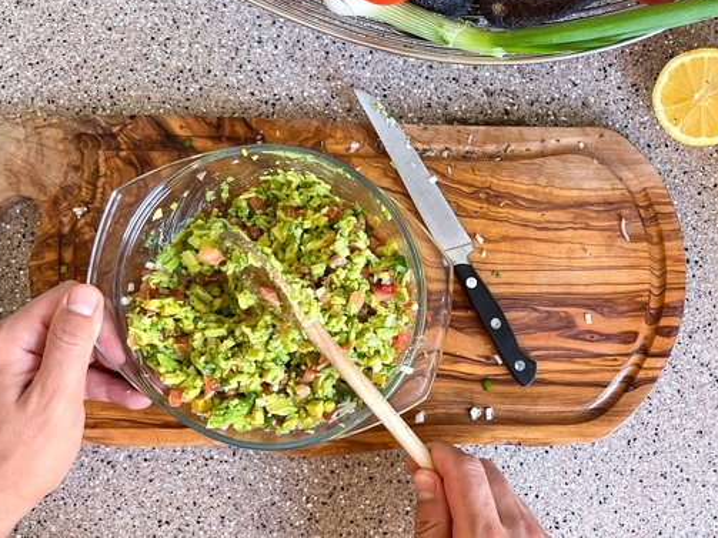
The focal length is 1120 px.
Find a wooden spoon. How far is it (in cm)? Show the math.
Position in the image: (323, 344)
Endpoints: (226, 233), (434, 467)
Size in the image = √((434 − 226)² + (467 − 233)²) = 313 px
Real size ≈ 17.3 cm
Depth = focal length × real size ÷ size in the image = 1120 × 17.3 ÷ 313 = 61.9 cm
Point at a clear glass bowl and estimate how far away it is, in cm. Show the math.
Position in the image: (187, 197)
Endpoints: (102, 220), (444, 331)
Size in the image = √((444 − 102)² + (331 − 220)²) = 360 px
Real size ≈ 21.1 cm
Depth = focal length × real size ÷ size in the image = 1120 × 21.1 ÷ 360 = 65.6 cm
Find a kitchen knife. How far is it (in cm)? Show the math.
Position in the image: (448, 236)
Endpoints: (357, 90), (528, 381)
Size in the image = √((528 − 357)² + (381 − 90)²) = 338 px
Real size ≈ 20.6 cm
Depth = focal length × real size ÷ size in the image = 1120 × 20.6 ÷ 338 = 68.3 cm
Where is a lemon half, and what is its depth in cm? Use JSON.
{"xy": [704, 96], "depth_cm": 70.2}
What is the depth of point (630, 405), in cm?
70.6
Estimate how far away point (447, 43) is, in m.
0.67
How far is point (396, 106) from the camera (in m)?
0.71
